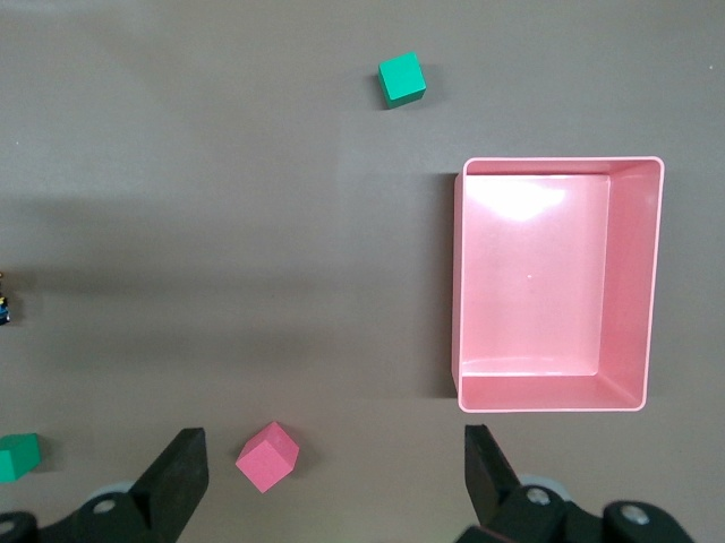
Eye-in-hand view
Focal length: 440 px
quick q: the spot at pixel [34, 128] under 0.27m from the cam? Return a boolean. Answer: false
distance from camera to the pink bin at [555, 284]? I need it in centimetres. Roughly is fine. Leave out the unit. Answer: 64
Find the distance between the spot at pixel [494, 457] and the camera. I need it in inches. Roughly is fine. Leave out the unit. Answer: 5
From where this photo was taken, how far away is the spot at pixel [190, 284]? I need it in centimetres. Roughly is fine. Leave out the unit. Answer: 65
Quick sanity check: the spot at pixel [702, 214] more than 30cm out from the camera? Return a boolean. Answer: true
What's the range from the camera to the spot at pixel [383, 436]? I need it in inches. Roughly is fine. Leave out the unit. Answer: 27
